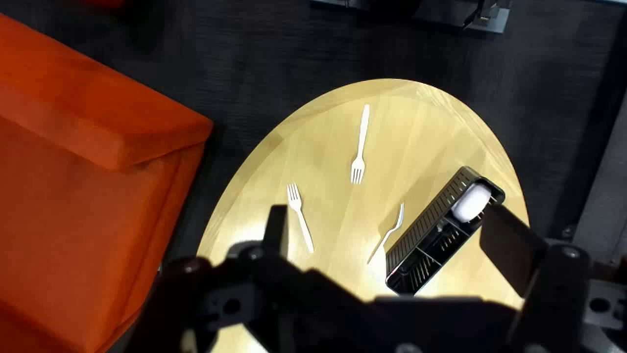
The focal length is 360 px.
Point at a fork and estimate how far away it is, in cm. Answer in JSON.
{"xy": [301, 216], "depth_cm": 76.9}
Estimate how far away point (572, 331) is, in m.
0.07
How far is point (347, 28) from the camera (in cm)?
115.6
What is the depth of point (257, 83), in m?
1.22
